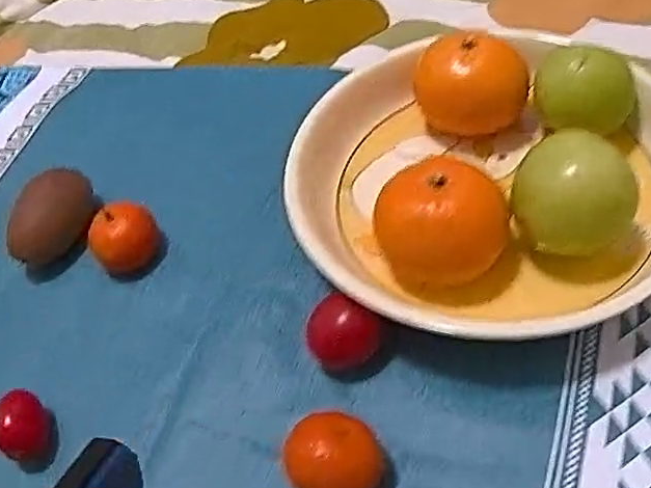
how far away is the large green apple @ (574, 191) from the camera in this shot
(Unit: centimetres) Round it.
25 centimetres
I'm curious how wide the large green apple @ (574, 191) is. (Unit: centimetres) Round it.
5 centimetres
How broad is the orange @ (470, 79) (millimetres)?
59 millimetres
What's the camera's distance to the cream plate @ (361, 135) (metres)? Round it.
0.34 metres
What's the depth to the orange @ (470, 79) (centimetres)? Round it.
30 centimetres
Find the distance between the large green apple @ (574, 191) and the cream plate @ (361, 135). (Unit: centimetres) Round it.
14 centimetres
